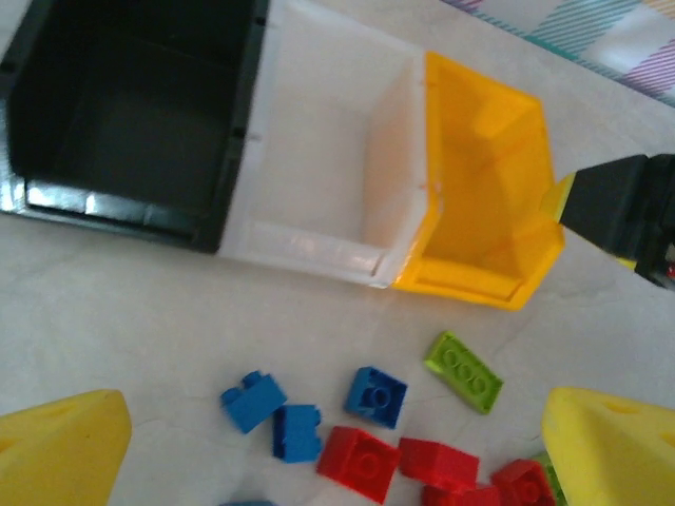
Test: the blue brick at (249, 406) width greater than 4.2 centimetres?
No
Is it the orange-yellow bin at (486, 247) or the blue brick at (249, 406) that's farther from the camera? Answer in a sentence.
Seen from the camera, of the orange-yellow bin at (486, 247) and the blue brick at (249, 406) the further one is the orange-yellow bin.
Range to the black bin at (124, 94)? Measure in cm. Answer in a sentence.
In camera coordinates, the black bin at (124, 94) has a depth of 30.0 centimetres.
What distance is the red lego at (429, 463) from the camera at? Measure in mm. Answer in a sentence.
Measured from the camera, the red lego at (429, 463) is 255 millimetres away.
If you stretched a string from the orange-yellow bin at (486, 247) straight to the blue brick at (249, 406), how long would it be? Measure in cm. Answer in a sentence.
A string stretched from the orange-yellow bin at (486, 247) to the blue brick at (249, 406) would measure 24.8 centimetres.
